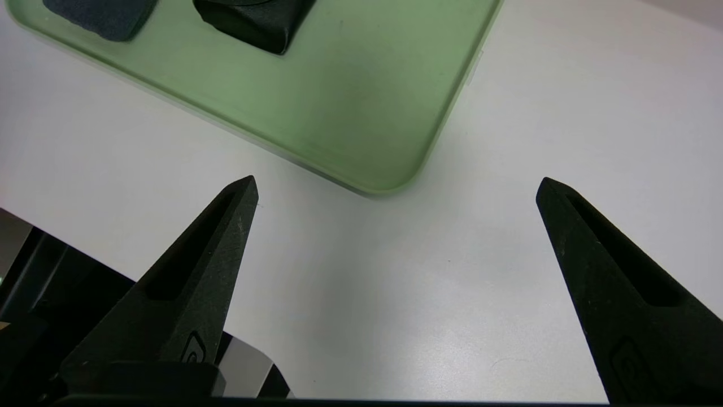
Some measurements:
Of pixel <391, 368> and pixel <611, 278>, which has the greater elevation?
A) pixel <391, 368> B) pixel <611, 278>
B
